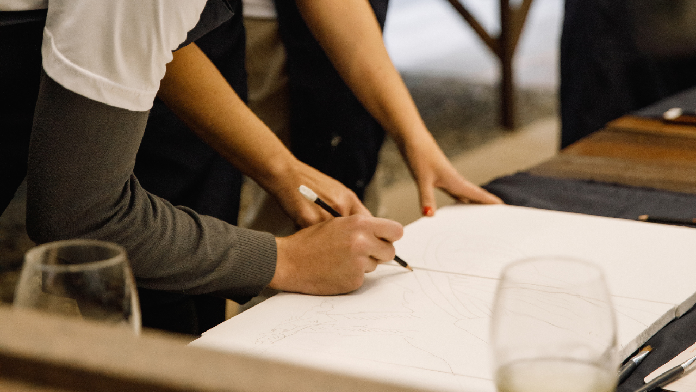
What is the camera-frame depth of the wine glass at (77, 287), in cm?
101.8
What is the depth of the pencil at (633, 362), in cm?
128.5
